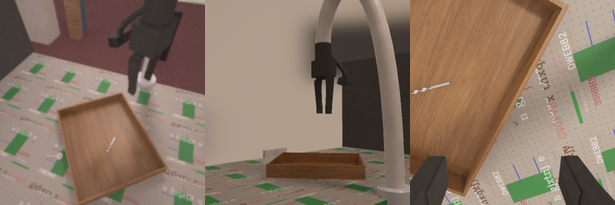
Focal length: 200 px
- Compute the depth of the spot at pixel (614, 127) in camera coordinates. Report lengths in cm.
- ~33.6 centimeters
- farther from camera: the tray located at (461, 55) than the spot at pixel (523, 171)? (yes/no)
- no
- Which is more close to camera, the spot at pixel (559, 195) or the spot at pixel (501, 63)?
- the spot at pixel (501, 63)
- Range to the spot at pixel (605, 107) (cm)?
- ~32.4 centimeters
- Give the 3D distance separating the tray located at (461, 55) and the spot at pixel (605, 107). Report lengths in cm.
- ~23.7 centimeters
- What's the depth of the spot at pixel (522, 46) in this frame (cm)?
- ~28.4 centimeters
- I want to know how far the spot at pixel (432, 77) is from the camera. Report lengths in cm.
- ~29.1 centimeters
